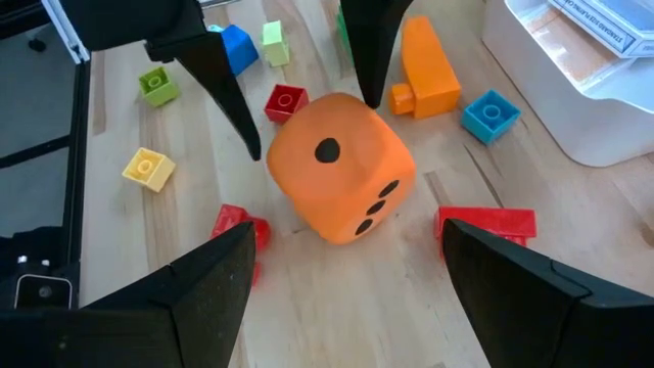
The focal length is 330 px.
What distance is the green block @ (159, 91) from the robot's fingertips, in millimetres?
327 mm away.

Tell me the end-effector-frame translation to the small blue block @ (492, 113). Answer in millimetres.
That's 129 mm right, 12 mm up and 186 mm forward.

Straight-line distance, gripper fingertips to the orange block @ (430, 100), in millimetres?
Approximately 212 mm.

If the end effector travels 86 mm straight along where it's pointed, does it stop short of the yellow block @ (150, 167)? Yes or no?
Yes

Let me know the depth of the orange die @ (341, 167). Answer in millimetres.
207 mm.

Looking at the image, is the yellow block @ (150, 167) situated on the gripper's left or right?
Should be left.

